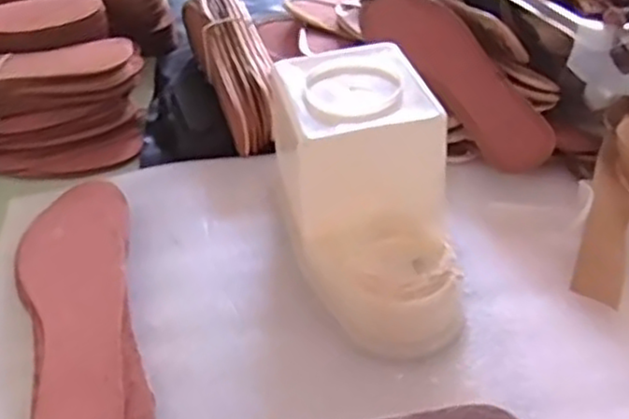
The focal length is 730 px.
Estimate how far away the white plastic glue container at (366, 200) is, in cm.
48.7
